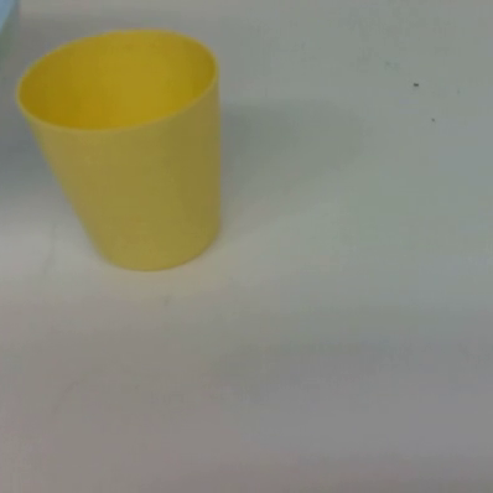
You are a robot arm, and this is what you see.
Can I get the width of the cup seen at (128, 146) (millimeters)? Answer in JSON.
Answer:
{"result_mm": 67}
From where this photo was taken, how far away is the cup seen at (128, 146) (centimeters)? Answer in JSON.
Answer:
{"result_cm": 26.9}
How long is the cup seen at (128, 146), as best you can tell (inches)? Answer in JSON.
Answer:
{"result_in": 4.0}
